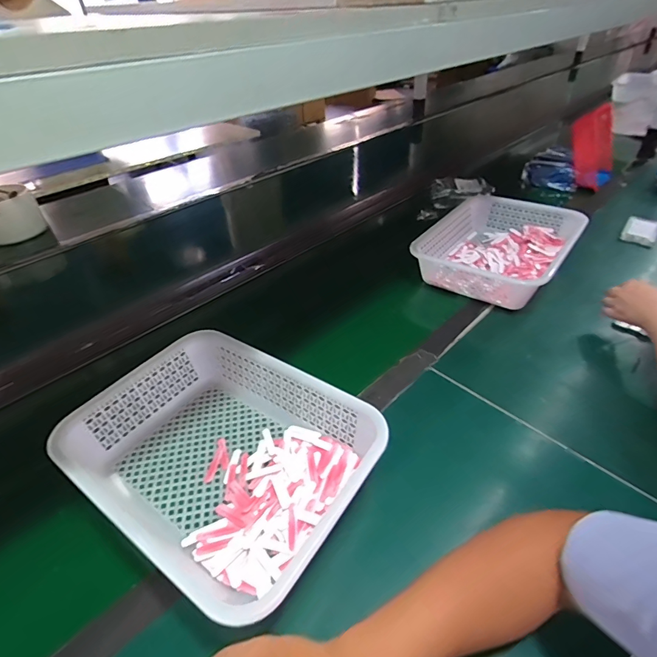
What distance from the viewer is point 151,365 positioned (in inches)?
23.31

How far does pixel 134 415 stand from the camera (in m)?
0.57

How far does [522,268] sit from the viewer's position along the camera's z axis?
871 millimetres

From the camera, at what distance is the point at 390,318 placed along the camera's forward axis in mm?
896

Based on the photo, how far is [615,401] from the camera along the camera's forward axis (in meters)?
0.62

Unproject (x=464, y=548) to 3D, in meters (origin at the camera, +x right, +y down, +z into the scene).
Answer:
(0.132, 0.214, 0.389)

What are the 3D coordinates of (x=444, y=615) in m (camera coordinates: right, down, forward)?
(0.105, 0.259, 0.362)

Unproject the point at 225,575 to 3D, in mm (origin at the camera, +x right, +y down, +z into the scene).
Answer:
(-110, 264, 428)

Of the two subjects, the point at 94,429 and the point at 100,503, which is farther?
the point at 94,429

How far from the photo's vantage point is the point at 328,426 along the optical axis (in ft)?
1.78

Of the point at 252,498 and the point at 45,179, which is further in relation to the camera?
the point at 45,179

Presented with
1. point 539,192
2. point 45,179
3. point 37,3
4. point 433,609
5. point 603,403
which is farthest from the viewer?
point 37,3

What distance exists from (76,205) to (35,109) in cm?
42.3

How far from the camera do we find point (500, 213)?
1004 millimetres

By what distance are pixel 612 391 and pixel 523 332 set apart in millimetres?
162

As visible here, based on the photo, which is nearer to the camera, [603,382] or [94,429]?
[94,429]

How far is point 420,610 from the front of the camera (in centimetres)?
36.3

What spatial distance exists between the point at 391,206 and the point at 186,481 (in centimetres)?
95.4

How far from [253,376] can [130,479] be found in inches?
8.21

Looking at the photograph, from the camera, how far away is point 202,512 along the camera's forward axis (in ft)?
1.60

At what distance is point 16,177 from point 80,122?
42.3 centimetres

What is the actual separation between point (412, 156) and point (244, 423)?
78.51 inches

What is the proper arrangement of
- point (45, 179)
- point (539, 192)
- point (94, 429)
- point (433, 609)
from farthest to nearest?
1. point (45, 179)
2. point (539, 192)
3. point (94, 429)
4. point (433, 609)
